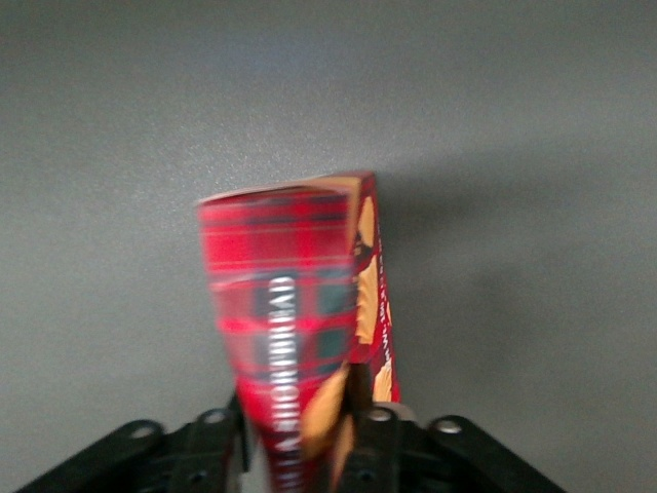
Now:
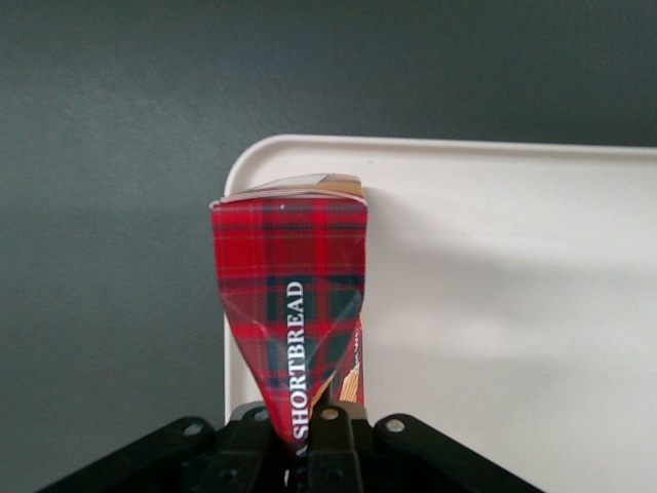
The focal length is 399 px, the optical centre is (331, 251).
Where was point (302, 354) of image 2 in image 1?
moved
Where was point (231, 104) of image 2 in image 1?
out of view
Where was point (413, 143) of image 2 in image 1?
out of view
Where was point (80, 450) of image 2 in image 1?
[635, 451]
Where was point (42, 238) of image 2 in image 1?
[542, 247]
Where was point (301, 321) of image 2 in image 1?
moved
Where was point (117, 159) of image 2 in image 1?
[606, 129]
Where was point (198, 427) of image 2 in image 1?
on the gripper
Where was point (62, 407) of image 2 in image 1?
[604, 414]
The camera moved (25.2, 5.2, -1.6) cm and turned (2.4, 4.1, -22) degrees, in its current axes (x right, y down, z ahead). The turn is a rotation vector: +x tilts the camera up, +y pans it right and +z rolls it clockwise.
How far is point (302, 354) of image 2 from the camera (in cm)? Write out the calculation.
In image 1: it moved, so can't triangulate
Estimated depth: about 10.9 cm
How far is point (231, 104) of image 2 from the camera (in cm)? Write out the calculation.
In image 1: out of view, so can't triangulate
Estimated depth: about 21.7 cm
